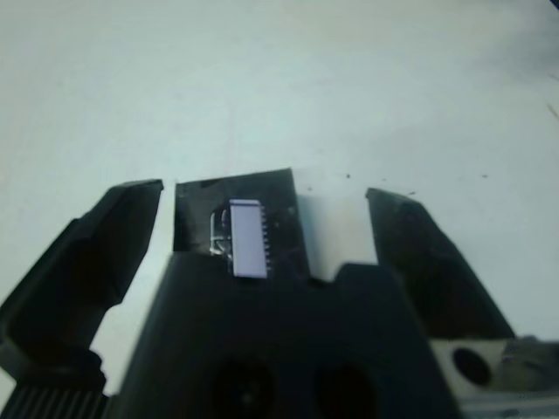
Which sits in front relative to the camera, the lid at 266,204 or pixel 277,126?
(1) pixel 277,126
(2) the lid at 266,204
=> (2) the lid at 266,204
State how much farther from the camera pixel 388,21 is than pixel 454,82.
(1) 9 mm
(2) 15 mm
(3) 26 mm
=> (3) 26 mm
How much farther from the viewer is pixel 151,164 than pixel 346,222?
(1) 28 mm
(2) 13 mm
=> (1) 28 mm
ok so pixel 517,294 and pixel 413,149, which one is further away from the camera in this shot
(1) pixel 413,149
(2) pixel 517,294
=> (1) pixel 413,149
